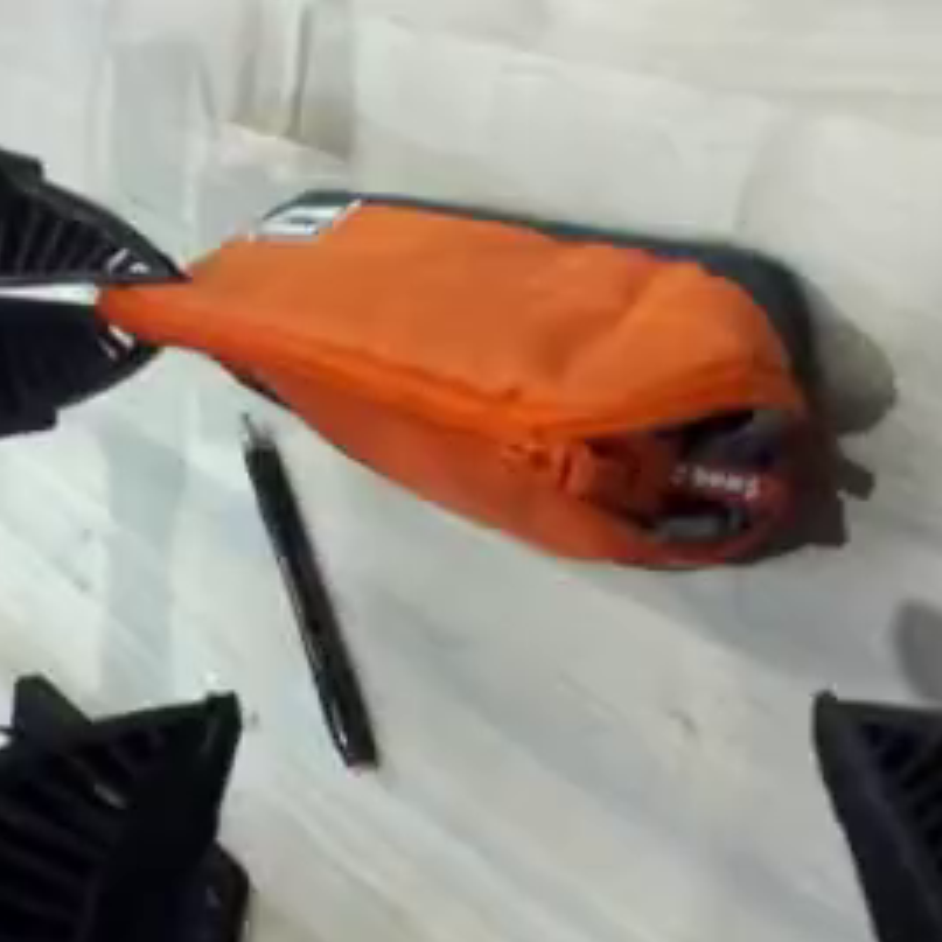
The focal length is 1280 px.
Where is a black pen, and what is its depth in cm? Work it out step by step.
Pixel: (264, 463)
Endpoints: (247, 418), (363, 763)
Size in pixels = √((363 − 247)² + (763 − 418)²) = 364 px
Real size ≈ 14.3 cm
Depth = focal length × real size ÷ size in pixels = 1280 × 14.3 ÷ 364 = 50.3 cm
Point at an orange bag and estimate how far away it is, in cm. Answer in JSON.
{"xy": [544, 365], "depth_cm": 28.7}
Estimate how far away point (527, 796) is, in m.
0.418
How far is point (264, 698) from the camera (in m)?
0.518
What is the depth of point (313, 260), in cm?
35.9
